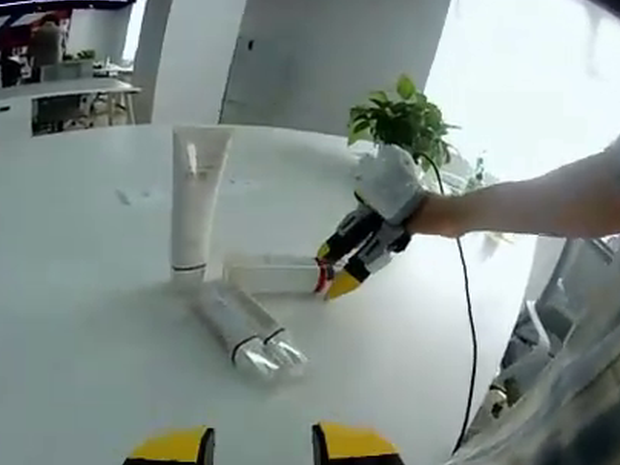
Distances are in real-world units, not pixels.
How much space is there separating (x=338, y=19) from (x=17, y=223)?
3003 millimetres

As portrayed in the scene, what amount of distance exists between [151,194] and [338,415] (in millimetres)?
475

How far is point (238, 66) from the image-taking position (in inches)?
127.88

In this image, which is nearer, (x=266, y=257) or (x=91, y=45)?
(x=266, y=257)

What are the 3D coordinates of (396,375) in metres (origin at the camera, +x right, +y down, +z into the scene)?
(0.104, 0.157, 0.335)

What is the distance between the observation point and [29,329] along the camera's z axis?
220 mm

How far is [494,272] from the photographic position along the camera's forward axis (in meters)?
0.734

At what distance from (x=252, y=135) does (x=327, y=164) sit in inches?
12.21

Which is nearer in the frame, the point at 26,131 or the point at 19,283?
the point at 19,283

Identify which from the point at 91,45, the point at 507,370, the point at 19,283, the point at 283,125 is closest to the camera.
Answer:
the point at 19,283

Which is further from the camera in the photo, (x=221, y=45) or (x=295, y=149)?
(x=221, y=45)

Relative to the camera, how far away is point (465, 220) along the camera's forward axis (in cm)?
37.0

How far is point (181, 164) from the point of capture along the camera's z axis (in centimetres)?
27.9

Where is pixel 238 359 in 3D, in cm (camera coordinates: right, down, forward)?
(-6.3, 11.5, 27.3)

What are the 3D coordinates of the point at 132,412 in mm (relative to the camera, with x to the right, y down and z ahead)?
(-139, 141, 201)

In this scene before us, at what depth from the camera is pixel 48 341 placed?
0.720 ft

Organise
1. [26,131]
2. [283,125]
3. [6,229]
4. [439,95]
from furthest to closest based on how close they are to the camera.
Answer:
[283,125], [439,95], [26,131], [6,229]

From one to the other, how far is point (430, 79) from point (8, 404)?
276.1 cm

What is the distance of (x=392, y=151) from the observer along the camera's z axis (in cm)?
34.5

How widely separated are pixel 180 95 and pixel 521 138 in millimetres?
2635

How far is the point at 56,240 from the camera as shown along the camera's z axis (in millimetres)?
346

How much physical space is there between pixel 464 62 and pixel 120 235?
256.6 cm

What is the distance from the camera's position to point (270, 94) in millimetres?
3105
